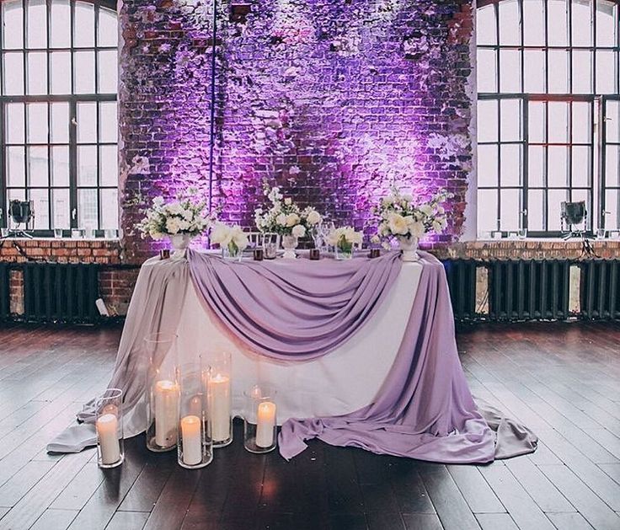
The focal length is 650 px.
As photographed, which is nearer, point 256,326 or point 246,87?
point 256,326

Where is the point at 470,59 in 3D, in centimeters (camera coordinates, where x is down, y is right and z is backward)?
(-208, 162, -657)

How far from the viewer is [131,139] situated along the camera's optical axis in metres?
6.60

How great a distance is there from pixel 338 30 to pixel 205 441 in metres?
4.63

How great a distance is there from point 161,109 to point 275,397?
3927mm

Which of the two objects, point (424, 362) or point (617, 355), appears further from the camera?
point (617, 355)

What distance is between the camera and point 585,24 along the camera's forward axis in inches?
285

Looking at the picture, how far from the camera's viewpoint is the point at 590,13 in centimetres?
724

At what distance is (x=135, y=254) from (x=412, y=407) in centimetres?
401

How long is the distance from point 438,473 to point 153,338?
1661 mm

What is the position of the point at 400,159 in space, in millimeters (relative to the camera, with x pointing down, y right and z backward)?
(-1055, 907, -6520)

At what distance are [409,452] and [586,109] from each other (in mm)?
5463

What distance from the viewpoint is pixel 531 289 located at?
669 cm

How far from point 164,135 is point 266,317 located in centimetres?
348

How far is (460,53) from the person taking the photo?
6535mm

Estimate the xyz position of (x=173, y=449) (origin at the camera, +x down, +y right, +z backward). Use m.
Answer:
(0.95, -0.70, -3.34)

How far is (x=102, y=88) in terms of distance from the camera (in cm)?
718

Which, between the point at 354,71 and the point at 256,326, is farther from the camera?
the point at 354,71

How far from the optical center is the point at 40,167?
730 centimetres

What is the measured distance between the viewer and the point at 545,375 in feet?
15.6

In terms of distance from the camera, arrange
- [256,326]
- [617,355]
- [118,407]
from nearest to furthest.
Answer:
[118,407] → [256,326] → [617,355]

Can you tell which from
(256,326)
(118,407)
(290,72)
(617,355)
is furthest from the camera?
(290,72)

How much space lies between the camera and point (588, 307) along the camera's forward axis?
6.75 meters
